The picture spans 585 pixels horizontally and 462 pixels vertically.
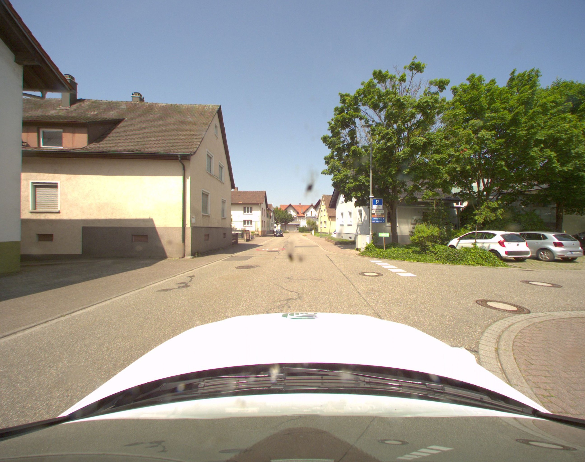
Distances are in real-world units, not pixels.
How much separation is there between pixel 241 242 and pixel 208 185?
11102mm

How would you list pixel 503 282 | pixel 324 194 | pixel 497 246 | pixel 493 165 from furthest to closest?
pixel 324 194, pixel 493 165, pixel 497 246, pixel 503 282

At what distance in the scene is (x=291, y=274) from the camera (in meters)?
7.52

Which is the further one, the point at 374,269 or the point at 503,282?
the point at 374,269

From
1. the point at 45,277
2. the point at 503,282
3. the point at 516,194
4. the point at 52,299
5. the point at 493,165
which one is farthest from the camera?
the point at 516,194

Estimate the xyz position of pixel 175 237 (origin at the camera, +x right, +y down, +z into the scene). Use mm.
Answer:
(-6406, 416, 11548)

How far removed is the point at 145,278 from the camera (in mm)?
7067

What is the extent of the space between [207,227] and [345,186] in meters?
9.05

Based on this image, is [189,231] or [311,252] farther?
[311,252]

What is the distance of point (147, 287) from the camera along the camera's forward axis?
19.9 feet

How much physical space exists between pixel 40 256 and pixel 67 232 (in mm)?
1736

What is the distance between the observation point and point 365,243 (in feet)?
44.1

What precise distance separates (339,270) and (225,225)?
12.6 metres

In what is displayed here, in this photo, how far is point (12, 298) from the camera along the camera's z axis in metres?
4.81

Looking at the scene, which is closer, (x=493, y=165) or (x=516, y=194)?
(x=493, y=165)

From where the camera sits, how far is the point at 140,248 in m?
11.5

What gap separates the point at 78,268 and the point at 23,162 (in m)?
4.00

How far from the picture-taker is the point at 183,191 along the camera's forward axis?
11.4 m

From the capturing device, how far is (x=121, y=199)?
11.4 m

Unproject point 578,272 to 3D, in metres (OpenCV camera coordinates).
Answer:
(10.44, 1.55, 8.11)

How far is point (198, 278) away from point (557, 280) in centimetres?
1095

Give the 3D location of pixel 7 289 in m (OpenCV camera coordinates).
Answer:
(-7.15, 1.47, 5.41)

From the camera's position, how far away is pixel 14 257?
733cm
